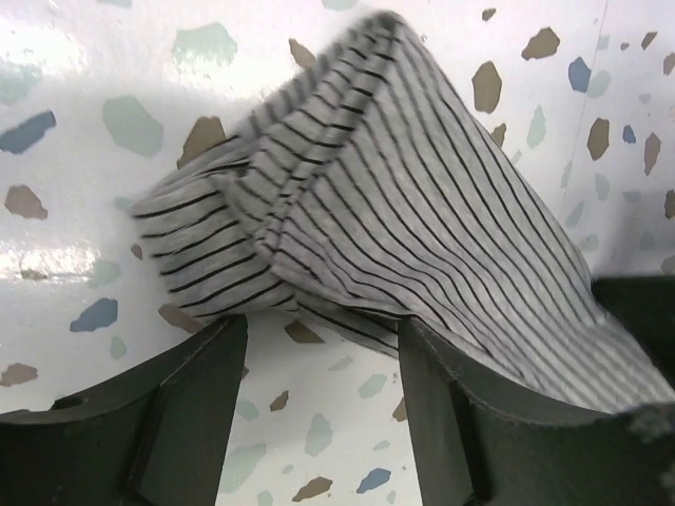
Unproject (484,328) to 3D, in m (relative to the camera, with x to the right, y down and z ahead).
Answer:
(0.068, 0.035, 0.200)

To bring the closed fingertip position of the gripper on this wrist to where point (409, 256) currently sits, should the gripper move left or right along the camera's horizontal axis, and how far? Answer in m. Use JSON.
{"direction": "right", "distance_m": 0.035}

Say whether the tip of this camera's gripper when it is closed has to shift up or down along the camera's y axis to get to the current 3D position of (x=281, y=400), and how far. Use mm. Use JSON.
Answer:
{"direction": "down", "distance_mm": 34}

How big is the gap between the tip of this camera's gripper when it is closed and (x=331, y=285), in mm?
19

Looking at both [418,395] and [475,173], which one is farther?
[475,173]

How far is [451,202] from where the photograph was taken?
0.560 feet

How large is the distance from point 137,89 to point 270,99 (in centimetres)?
3.9

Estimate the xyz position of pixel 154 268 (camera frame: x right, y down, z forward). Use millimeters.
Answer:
(-63, 4, 135)

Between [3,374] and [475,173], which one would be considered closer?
[3,374]

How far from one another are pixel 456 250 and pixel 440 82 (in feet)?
0.23

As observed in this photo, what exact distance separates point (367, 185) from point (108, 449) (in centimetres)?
11.8

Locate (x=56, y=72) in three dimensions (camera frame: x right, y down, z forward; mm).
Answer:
(-78, -50, 111)

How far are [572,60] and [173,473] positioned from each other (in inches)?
8.06

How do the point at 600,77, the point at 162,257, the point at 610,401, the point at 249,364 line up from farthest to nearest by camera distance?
the point at 610,401, the point at 600,77, the point at 249,364, the point at 162,257

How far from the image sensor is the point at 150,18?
4.53 inches

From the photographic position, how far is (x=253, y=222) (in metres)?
0.14

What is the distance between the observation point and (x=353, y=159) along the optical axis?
150 millimetres

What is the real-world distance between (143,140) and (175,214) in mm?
24

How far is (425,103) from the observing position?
6.03 inches

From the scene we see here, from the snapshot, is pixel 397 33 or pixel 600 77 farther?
pixel 600 77

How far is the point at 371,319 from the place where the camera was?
0.17 m

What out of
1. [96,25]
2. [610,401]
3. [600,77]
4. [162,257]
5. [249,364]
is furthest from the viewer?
[610,401]

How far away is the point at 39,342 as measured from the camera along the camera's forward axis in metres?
0.13

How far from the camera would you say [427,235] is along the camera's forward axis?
17.0 centimetres

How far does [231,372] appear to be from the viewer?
12.8cm

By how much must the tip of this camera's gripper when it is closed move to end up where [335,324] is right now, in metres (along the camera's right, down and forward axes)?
(0.005, 0.003, 0.018)

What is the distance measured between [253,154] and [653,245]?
22.8 cm
